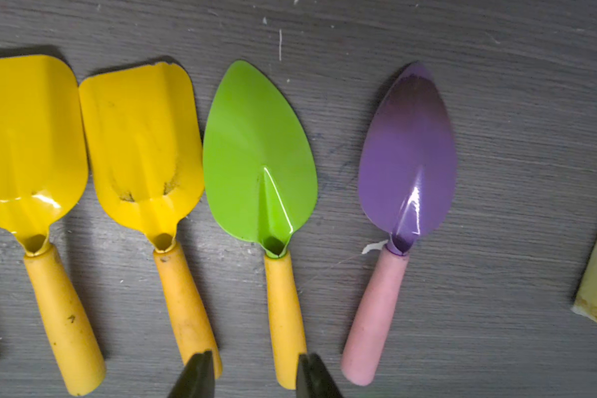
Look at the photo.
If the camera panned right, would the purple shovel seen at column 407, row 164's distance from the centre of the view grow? no
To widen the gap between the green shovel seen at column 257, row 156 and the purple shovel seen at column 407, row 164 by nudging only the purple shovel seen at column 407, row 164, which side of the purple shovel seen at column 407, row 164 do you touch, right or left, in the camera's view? left
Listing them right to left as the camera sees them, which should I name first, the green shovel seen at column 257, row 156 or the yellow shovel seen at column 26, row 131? the green shovel
